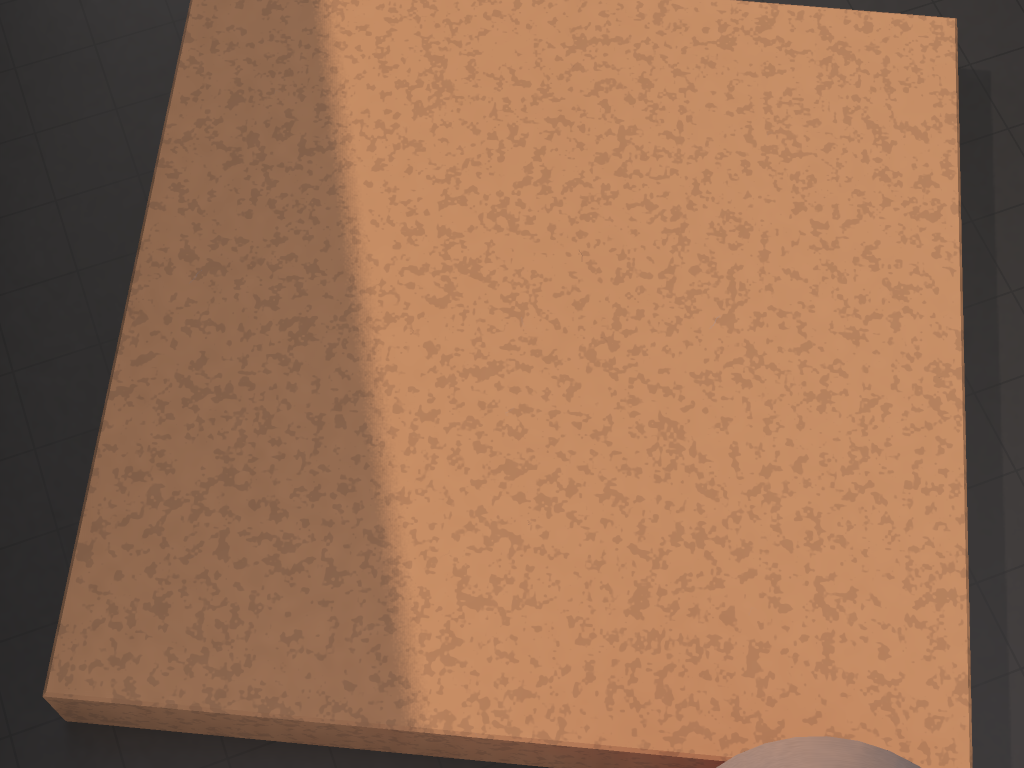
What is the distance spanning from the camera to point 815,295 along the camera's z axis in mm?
400

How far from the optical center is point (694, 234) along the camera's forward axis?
406 millimetres

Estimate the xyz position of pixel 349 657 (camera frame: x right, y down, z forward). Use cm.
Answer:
(-3.5, 5.8, 36.2)

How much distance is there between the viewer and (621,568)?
1.217 feet

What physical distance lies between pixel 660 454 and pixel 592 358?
0.092 feet

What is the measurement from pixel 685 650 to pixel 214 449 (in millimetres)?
113

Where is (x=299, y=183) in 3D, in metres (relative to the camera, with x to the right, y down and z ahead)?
(-0.051, -0.048, 0.411)

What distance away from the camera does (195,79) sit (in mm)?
423

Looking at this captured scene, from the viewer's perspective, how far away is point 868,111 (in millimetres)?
422

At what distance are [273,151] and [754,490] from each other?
142 millimetres

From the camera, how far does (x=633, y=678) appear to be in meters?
0.361

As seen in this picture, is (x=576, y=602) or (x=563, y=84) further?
(x=563, y=84)

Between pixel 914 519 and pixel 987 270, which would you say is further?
pixel 987 270

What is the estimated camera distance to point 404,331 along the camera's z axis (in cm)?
39.5

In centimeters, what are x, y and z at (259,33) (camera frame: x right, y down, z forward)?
(-6.4, -8.8, 42.9)

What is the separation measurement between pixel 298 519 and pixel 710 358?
0.101m

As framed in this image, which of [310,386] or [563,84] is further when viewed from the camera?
[563,84]

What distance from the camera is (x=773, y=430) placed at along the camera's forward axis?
0.385 metres

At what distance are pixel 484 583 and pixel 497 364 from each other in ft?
0.173

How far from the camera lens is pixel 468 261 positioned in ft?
1.321
